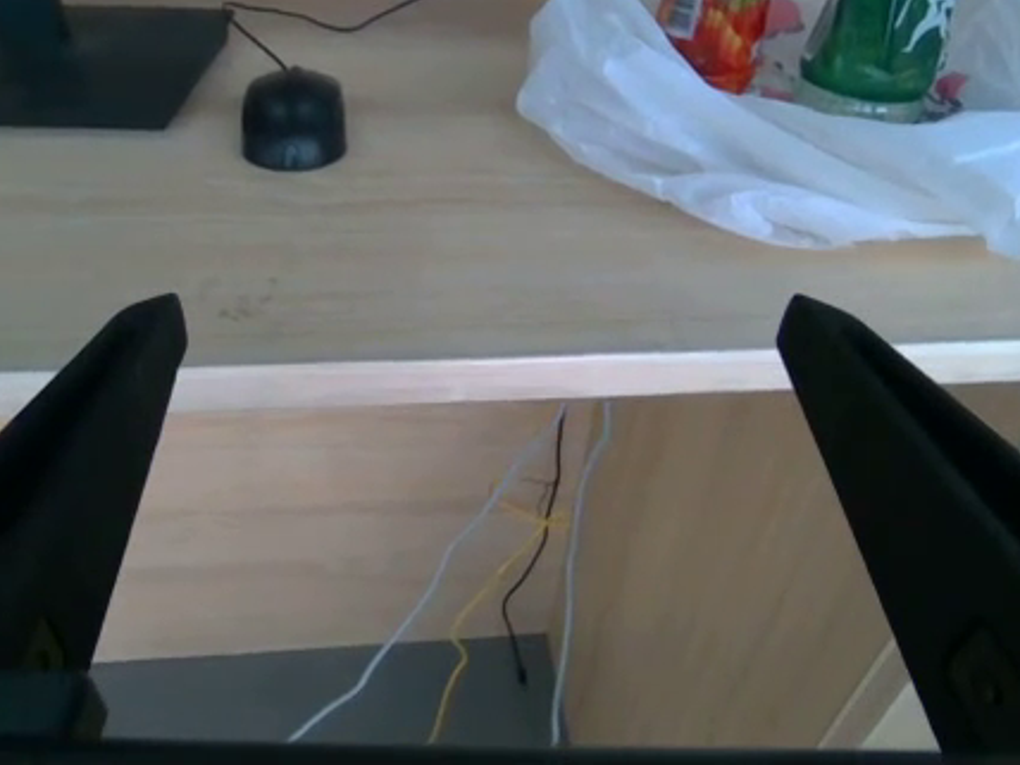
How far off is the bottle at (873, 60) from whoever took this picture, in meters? 0.407
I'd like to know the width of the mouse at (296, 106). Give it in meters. 0.047
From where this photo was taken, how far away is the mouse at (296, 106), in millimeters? 363
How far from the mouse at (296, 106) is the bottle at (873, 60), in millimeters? 305
